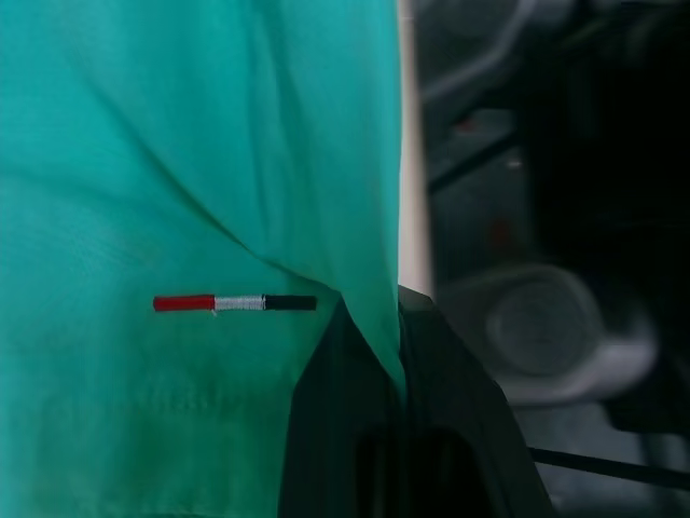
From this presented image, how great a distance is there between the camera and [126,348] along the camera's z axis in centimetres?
9.6

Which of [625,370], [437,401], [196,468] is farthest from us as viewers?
[625,370]

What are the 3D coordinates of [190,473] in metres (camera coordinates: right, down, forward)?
(-0.032, 0.045, 0.088)

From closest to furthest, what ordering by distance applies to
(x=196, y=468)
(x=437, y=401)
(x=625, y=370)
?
(x=437, y=401) → (x=196, y=468) → (x=625, y=370)

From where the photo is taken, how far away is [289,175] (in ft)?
0.30

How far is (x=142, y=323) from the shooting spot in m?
0.10

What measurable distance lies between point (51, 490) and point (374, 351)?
0.251ft

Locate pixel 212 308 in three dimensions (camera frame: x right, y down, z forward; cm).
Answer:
(-3.0, 1.1, 9.5)

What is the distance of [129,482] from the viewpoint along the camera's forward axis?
8.8cm

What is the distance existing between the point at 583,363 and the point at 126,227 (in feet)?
0.92

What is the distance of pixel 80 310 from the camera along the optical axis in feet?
0.32

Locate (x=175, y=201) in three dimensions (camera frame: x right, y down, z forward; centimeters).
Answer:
(-4.2, -1.5, 10.5)

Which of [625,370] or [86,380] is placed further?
[625,370]

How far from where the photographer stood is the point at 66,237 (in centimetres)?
10.0

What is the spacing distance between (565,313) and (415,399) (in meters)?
0.26

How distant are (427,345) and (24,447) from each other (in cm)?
8.7

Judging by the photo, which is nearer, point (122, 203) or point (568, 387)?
point (122, 203)

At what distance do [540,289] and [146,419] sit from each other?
272 mm

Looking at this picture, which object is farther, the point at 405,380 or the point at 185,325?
the point at 185,325

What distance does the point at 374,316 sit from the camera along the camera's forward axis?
0.07 m

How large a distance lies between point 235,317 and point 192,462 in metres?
0.03

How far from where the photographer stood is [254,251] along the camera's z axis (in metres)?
0.10

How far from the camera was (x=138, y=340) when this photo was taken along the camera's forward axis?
0.10 metres
